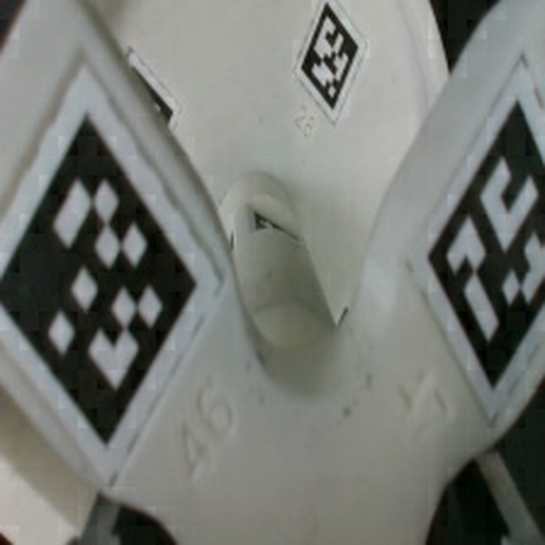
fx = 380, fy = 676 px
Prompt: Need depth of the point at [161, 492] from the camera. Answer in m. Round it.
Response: 0.06 m.

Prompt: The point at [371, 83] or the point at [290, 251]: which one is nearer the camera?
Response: The point at [290, 251].

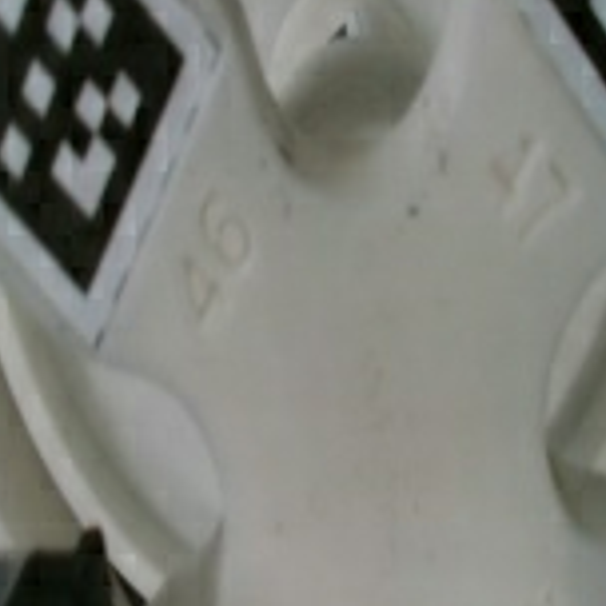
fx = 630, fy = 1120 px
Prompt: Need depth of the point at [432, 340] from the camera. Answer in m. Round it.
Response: 0.08 m.

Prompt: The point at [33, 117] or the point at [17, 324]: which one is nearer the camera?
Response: The point at [33, 117].

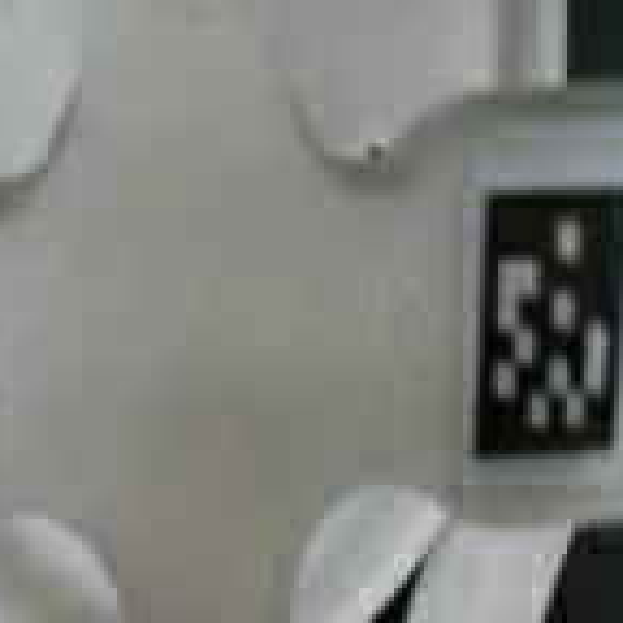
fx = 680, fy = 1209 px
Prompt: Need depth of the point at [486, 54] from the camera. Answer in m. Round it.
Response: 0.20 m.

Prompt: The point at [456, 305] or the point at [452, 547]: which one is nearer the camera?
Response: The point at [456, 305].

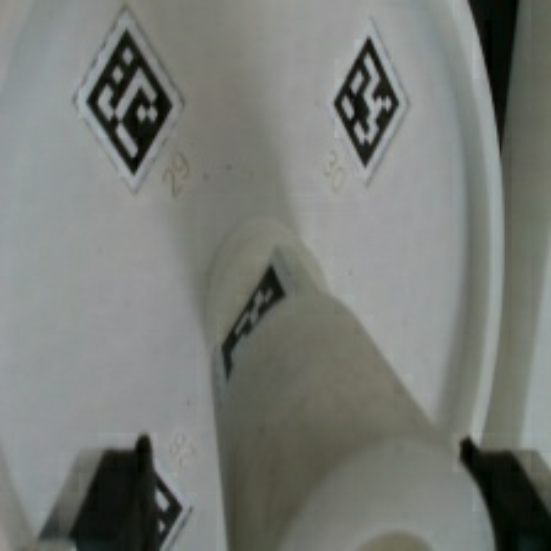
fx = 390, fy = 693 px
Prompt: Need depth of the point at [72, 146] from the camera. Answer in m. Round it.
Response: 0.13 m.

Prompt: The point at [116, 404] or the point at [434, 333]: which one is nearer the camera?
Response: The point at [116, 404].

